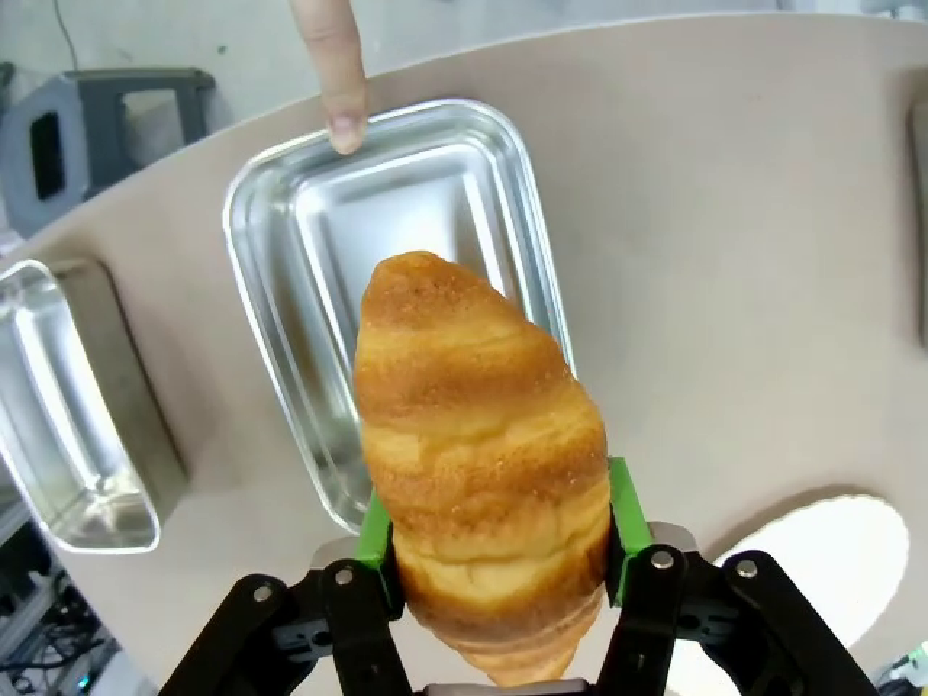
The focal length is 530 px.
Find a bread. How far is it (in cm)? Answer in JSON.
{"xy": [477, 466], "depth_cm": 10.5}
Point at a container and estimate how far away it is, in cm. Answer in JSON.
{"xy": [276, 218], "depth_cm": 23.3}
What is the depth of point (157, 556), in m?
0.337
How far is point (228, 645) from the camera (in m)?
0.083
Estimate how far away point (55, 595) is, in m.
1.258
